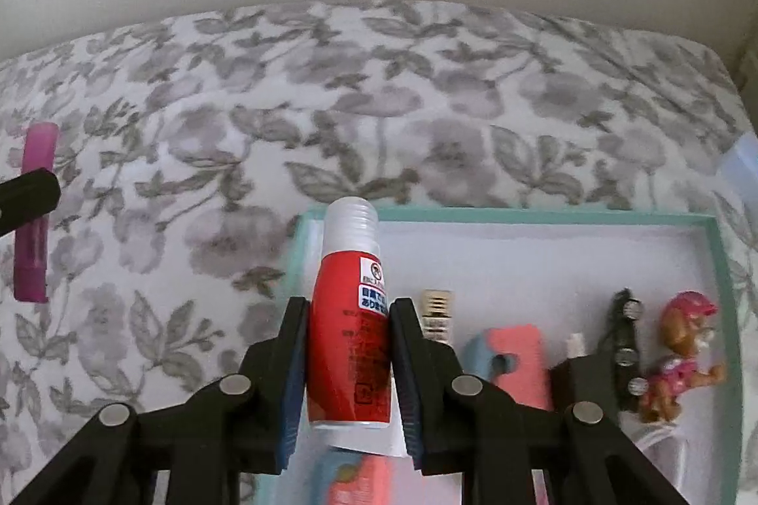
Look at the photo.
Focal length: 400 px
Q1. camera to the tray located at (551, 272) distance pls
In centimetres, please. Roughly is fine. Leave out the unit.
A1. 23

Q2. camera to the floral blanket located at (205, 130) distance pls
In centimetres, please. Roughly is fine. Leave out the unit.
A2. 32

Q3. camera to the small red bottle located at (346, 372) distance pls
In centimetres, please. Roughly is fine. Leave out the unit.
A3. 10

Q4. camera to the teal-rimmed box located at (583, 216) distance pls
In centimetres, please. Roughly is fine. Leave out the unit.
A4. 22

